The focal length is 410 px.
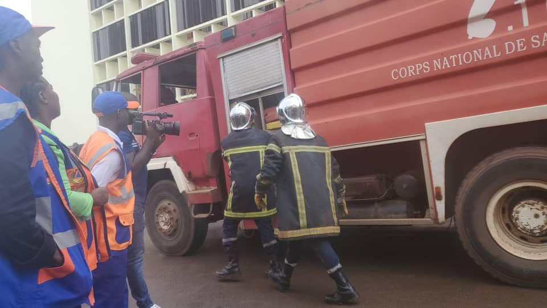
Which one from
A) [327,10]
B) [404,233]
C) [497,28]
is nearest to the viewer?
[497,28]

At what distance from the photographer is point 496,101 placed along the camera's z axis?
125 inches

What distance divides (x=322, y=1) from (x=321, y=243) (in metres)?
2.27

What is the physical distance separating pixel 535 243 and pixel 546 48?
4.78 ft

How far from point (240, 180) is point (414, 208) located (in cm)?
167

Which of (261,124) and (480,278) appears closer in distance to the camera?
(480,278)

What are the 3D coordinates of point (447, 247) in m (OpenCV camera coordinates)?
(1.96, 1.05, 4.68)

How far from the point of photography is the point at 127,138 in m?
3.04

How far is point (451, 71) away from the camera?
132 inches

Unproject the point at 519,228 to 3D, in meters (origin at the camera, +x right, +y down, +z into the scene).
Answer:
(1.92, 0.58, 3.24)

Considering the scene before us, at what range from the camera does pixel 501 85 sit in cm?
317

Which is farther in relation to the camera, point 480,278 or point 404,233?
point 404,233

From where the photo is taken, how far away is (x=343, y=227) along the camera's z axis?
6383mm

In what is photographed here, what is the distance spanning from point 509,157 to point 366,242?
251 centimetres

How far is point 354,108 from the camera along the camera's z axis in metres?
3.87

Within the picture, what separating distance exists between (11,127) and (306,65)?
10.4ft

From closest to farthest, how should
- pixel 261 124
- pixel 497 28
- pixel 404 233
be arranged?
pixel 497 28, pixel 261 124, pixel 404 233

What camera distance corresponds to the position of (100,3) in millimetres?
19344

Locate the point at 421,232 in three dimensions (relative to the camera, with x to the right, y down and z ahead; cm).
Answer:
(198, 105, 553)

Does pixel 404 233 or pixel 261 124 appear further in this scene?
pixel 404 233

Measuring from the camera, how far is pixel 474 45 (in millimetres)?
3244

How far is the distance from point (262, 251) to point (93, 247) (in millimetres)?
3679

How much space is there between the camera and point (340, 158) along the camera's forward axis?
4.55m
